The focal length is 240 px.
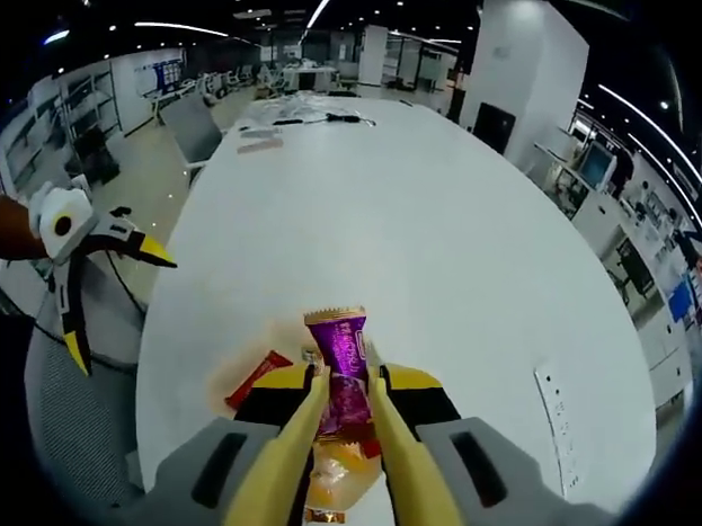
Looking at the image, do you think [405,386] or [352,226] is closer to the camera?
[405,386]

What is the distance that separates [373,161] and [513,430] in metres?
0.667

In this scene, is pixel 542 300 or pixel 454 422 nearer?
pixel 454 422

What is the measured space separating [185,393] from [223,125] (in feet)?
13.600

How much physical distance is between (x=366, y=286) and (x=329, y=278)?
55 millimetres

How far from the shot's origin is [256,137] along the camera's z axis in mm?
688

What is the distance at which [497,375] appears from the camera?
10.24 inches

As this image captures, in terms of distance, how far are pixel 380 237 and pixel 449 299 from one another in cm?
15.9

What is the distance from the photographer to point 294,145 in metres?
0.649

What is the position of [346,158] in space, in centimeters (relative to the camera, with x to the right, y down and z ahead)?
(-1.2, -28.8, 61.1)

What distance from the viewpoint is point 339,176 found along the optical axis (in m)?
0.540

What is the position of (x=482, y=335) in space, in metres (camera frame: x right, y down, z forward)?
(0.195, 0.107, 0.302)

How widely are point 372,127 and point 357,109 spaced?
325 millimetres

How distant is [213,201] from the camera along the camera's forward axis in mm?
447

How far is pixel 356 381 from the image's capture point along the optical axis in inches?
4.45

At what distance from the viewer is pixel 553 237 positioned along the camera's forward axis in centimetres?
50.2

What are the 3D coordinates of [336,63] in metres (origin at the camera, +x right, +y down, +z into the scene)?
(-0.346, -4.811, 4.248)

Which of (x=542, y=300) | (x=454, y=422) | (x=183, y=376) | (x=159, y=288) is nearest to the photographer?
(x=454, y=422)

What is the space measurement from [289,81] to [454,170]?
514.1 centimetres

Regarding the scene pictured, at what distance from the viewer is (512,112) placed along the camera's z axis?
1.720 metres

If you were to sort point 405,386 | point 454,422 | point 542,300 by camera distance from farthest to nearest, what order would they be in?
point 542,300, point 405,386, point 454,422

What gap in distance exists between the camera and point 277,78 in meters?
4.248
